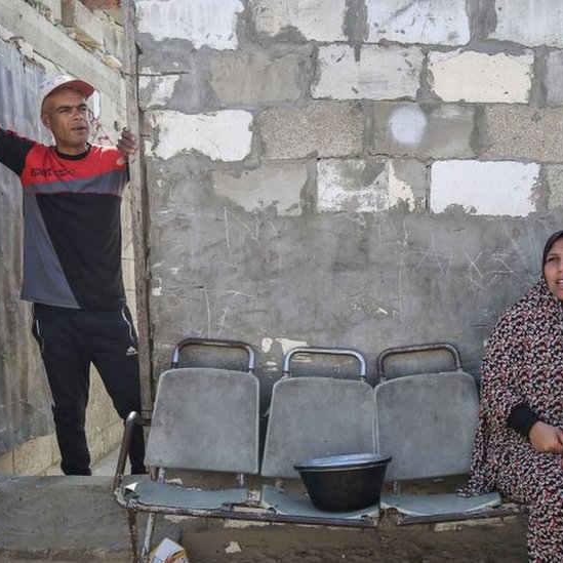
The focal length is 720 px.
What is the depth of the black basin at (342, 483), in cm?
261.5
